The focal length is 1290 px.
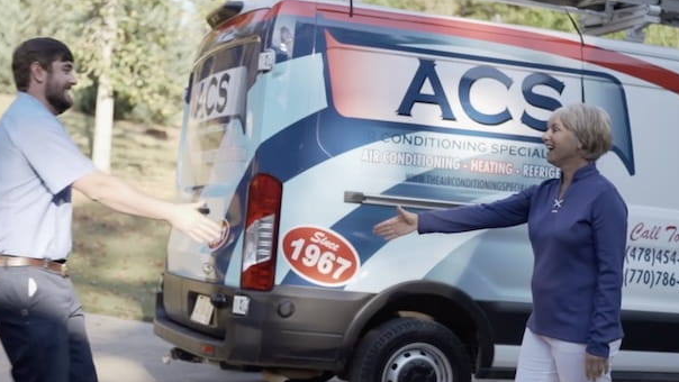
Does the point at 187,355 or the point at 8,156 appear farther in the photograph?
the point at 187,355

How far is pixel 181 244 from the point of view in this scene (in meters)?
7.68

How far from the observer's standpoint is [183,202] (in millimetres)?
7734

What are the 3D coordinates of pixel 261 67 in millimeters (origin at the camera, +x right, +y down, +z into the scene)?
(-421, -662, 6931)

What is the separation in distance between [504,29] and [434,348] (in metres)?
1.89

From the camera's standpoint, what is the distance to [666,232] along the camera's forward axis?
7.78 meters

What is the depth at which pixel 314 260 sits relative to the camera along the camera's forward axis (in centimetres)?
690

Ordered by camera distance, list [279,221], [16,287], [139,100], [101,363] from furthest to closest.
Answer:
1. [139,100]
2. [101,363]
3. [279,221]
4. [16,287]

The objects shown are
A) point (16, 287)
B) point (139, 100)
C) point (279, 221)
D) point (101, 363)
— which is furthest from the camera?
point (139, 100)

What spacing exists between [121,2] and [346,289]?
1727 centimetres

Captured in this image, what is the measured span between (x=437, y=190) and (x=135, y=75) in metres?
16.5

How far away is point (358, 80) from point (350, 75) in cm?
5

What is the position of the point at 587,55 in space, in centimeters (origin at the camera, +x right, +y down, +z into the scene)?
(146, -80, 770)

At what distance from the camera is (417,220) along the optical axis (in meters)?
5.59

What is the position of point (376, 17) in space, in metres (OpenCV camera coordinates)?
(0.20, -0.96, 7.17)

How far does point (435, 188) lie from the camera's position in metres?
7.16

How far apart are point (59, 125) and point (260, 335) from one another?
7.66ft

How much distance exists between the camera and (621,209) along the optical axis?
5.04 meters

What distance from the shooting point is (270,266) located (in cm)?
680

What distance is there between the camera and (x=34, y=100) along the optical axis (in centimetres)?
489

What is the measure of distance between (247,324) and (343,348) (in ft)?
1.85

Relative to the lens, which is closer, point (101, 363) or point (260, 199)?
point (260, 199)

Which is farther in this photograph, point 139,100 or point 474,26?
point 139,100
